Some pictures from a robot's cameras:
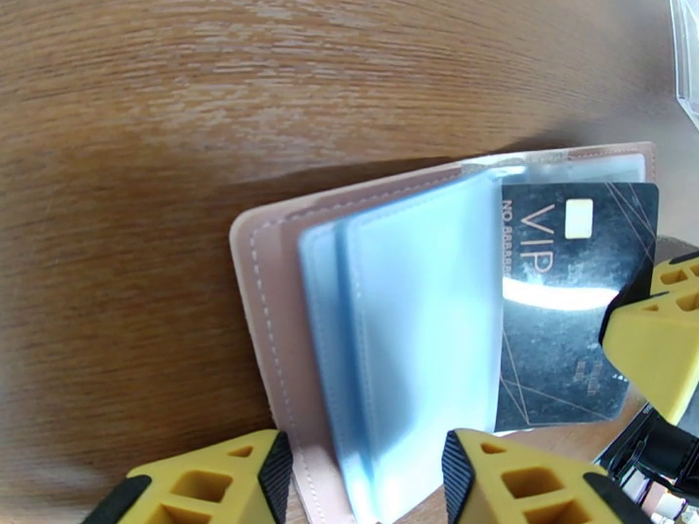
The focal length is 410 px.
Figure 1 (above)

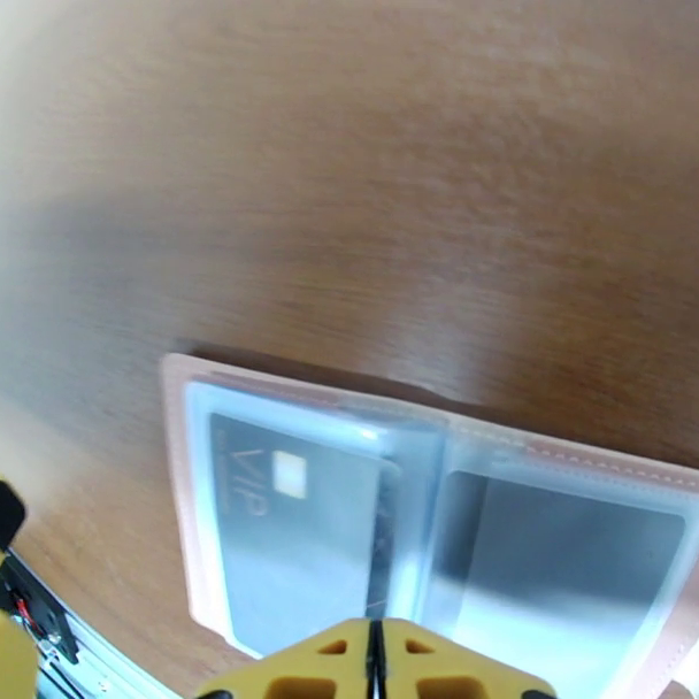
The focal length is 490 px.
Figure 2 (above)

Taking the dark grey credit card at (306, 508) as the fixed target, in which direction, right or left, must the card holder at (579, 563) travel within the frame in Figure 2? left
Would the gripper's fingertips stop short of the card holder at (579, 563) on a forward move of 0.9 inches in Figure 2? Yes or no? No.
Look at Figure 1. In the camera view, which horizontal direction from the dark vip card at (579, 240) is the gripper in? left
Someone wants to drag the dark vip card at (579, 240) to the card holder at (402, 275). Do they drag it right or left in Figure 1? left
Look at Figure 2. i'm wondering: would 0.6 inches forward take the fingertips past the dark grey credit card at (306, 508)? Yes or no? No.
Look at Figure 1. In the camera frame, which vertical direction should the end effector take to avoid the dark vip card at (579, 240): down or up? down
